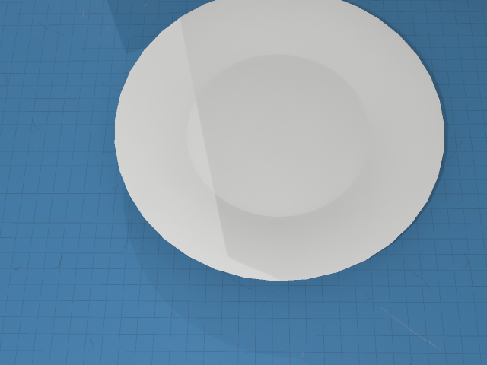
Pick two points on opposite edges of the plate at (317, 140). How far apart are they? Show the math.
Actual size ≈ 20.2 cm
Edges: (115, 140), (443, 140)
Size in pixels = 443 - 115 = 328 px
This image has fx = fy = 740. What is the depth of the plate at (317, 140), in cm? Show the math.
Depth = focal length * actual size / size in pixels = 740 * 20.2 / 328 = 45.6 cm
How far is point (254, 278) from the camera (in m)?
0.42
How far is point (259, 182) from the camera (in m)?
0.46
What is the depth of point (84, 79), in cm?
50.0
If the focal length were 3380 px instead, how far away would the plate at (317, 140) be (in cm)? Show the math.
Depth = focal length * actual size / size in pixels = 3380 * 20.2 / 328 = 208.2 cm
